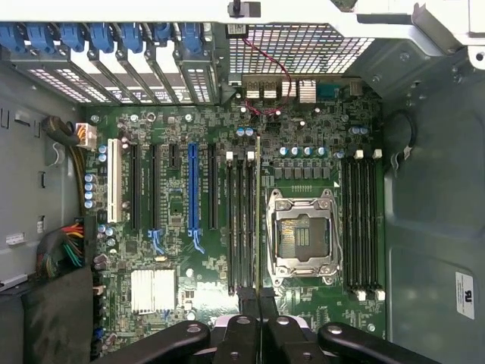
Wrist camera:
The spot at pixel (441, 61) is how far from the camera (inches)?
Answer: 7.9 inches
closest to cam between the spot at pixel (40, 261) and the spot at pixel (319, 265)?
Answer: The spot at pixel (40, 261)
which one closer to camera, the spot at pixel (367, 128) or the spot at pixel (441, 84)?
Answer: The spot at pixel (441, 84)
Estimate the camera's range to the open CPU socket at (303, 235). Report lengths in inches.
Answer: 12.5 inches
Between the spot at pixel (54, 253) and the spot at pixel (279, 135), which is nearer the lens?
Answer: The spot at pixel (54, 253)
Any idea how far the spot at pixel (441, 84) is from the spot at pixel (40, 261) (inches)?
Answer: 13.8 inches
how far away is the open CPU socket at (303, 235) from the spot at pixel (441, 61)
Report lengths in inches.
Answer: 7.6 inches
